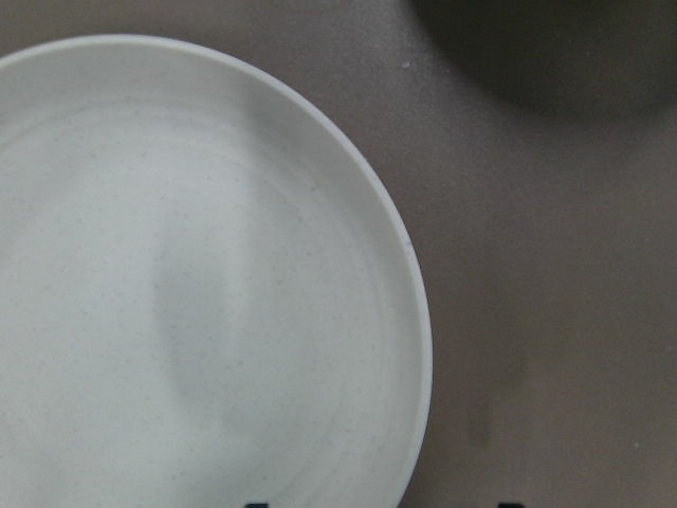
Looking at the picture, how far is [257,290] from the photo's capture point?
0.591 feet

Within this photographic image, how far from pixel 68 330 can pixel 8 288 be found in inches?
1.11

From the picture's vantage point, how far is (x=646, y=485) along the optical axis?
0.569ft

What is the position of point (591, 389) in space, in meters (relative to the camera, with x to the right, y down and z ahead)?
(0.090, 0.049, 0.174)

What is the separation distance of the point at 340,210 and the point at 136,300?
83mm

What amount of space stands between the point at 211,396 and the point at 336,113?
0.374 ft

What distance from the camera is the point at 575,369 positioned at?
0.572 feet

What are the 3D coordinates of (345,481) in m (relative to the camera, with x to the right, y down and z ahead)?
(0.002, 0.080, 0.172)

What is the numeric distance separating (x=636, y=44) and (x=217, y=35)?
150 mm

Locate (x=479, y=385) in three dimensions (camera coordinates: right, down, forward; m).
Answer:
(0.050, 0.048, 0.176)

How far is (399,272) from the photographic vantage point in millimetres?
165

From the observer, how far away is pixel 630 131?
17.2cm

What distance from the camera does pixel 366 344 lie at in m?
0.17

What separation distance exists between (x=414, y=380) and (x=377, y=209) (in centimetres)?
5.9

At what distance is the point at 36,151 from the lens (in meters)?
0.18

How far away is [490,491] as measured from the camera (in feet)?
0.58

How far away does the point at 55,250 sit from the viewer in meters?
0.18

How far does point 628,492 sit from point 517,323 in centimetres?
7.2
